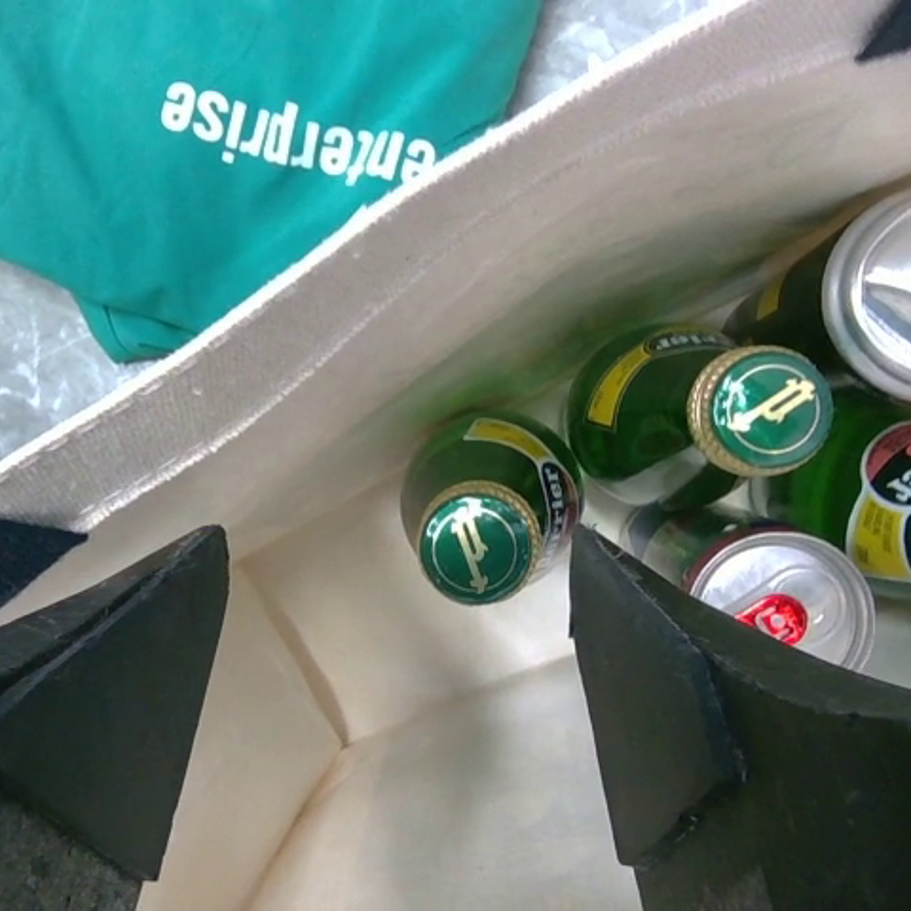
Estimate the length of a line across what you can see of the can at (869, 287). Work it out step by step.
True size: about 4.6 cm
Endpoints: (869, 209), (869, 388)
Size in pixels = 388 - 209 = 179 px
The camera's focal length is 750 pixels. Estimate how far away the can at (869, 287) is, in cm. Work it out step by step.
Depth = focal length * true size / size in pixels = 750 * 4.6 / 179 = 19.3 cm
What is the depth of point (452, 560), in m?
0.165
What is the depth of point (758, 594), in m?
0.210
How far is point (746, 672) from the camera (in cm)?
7.6
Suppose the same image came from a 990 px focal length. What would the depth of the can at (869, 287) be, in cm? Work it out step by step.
Depth = focal length * true size / size in pixels = 990 * 4.6 / 179 = 25.4 cm
